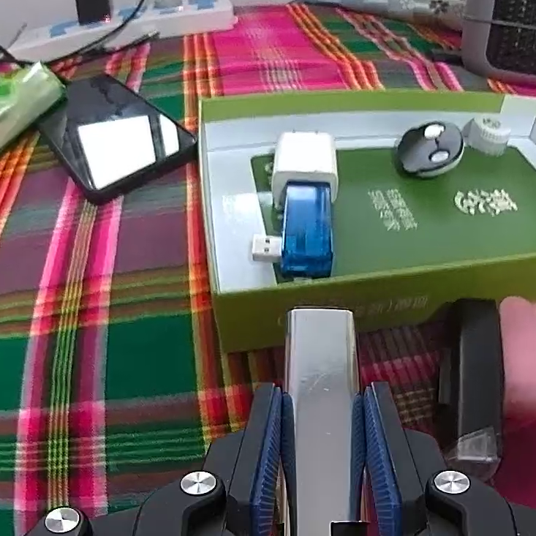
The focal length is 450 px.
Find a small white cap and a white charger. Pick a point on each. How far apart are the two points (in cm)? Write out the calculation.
Small white cap: pixel (488, 134), depth ≈ 26.5 cm
White charger: pixel (306, 164), depth ≈ 21.7 cm
Difference in the image plane ≈ 12.1 cm
Depth difference = 26.5 − 21.7 = 4.8 cm
Distance = √(difference in the image plane² + depth difference²) = √(12.1² + 4.8²) = 13.0 cm
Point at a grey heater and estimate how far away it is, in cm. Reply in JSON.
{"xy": [521, 17], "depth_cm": 32.3}
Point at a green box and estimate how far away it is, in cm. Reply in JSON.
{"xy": [393, 295], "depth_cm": 16.2}
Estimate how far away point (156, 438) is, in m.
0.144
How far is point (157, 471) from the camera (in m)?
0.137
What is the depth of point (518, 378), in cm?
14.5
